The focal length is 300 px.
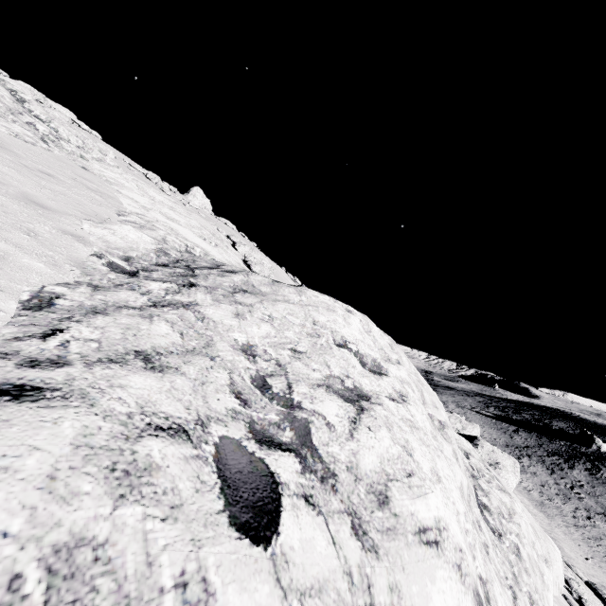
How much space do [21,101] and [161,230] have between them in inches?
433

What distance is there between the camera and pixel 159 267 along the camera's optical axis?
6.16m

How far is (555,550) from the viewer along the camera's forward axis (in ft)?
33.3

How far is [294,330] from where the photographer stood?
5461mm

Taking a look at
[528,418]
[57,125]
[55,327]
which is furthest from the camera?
[528,418]

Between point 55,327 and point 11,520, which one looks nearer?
point 11,520

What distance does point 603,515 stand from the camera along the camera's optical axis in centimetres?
3167

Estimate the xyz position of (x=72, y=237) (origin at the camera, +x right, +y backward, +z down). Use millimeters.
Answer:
(-4152, -5457, -1185)

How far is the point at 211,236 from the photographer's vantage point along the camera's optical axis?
14.1m

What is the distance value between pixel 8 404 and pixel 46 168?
9481 mm

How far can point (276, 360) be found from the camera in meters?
4.70

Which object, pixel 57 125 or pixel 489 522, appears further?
pixel 57 125

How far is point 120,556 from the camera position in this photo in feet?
5.62

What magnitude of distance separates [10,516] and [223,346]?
2.83m

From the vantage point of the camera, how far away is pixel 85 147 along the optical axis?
14.7 m

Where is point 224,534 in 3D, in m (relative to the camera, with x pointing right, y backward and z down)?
(-0.56, -2.17, 1.66)

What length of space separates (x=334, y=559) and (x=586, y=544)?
120 ft

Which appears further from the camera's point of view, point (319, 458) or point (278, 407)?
point (278, 407)

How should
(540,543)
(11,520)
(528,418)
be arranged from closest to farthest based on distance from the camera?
(11,520) < (540,543) < (528,418)

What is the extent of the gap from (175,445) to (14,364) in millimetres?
1499

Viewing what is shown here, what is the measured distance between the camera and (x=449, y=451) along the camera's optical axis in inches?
232

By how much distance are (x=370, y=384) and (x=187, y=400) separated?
3.36 metres

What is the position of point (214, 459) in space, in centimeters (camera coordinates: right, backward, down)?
(-81, -277, 143)
